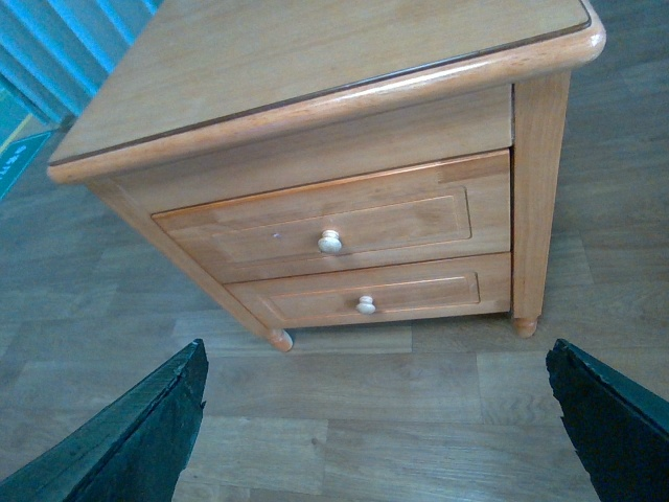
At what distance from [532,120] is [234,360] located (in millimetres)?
671

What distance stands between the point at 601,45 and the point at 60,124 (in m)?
2.09

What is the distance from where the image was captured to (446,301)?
1.838 feet

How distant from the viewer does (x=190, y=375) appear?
90mm

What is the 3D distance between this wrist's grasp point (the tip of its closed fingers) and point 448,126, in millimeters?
275

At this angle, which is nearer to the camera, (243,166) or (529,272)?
(243,166)

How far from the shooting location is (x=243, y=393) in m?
0.76

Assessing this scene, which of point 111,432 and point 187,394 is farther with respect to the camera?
point 187,394

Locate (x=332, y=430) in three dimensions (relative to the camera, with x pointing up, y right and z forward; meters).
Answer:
(-0.278, -0.004, 0.661)

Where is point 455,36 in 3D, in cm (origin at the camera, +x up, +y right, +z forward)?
(16.0, 8.7, 30.0)

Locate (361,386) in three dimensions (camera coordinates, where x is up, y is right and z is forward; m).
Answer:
(-0.216, 0.043, 0.689)

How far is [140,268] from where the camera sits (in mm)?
1059

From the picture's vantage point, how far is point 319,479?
2.052 ft

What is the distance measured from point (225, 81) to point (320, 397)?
520 millimetres

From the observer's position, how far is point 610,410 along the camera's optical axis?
7.9cm

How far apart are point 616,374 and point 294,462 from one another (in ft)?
2.15

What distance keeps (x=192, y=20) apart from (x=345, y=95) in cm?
31.9

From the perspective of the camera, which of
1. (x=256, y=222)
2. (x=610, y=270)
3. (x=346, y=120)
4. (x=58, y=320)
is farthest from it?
(x=58, y=320)

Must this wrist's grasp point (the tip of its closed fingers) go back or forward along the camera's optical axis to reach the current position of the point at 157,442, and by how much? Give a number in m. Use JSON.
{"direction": "back", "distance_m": 0.024}

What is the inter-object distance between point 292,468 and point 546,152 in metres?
0.57

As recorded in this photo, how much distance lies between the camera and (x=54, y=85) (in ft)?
5.29

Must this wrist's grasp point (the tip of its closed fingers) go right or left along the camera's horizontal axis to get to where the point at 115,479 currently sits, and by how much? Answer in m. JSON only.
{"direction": "left", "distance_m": 0.043}

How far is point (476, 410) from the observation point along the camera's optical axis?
2.000 feet

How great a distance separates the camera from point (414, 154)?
35.7 cm

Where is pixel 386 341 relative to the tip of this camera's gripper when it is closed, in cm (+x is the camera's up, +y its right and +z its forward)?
(-12.5, 8.0, 62.0)

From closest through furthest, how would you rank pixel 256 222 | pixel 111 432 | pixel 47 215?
pixel 111 432, pixel 256 222, pixel 47 215

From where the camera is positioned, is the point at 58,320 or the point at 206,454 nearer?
the point at 206,454
